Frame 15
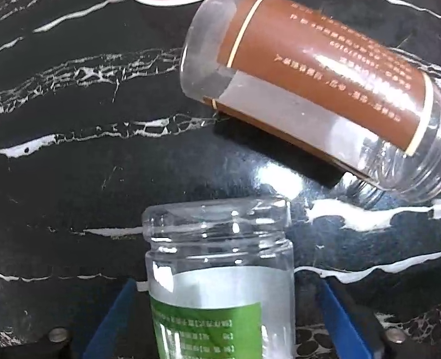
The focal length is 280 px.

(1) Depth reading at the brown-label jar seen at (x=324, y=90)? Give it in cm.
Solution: ~8.9 centimeters
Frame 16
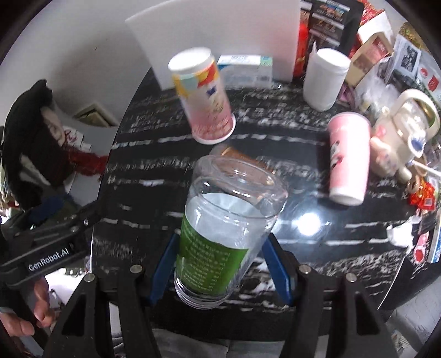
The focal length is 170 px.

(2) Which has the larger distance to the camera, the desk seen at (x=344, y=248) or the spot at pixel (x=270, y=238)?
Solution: The desk seen at (x=344, y=248)
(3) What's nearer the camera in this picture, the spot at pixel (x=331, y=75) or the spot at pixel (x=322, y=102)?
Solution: The spot at pixel (x=331, y=75)
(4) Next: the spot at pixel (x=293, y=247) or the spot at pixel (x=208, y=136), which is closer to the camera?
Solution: The spot at pixel (x=293, y=247)
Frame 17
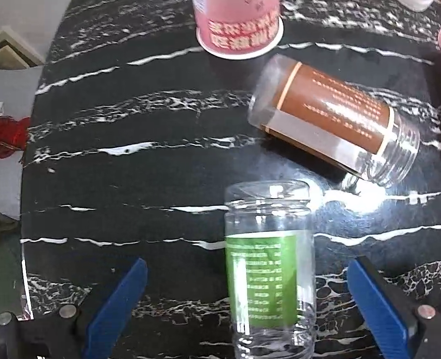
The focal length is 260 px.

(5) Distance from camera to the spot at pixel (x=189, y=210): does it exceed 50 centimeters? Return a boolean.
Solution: False
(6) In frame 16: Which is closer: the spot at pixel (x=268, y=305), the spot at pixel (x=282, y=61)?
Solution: The spot at pixel (x=268, y=305)
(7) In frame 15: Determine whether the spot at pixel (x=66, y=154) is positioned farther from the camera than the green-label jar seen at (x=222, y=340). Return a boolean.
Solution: True
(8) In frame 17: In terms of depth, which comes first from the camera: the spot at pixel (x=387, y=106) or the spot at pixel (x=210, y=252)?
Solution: The spot at pixel (x=387, y=106)
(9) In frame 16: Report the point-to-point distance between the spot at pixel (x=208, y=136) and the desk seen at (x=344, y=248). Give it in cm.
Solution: ~31.9 centimeters
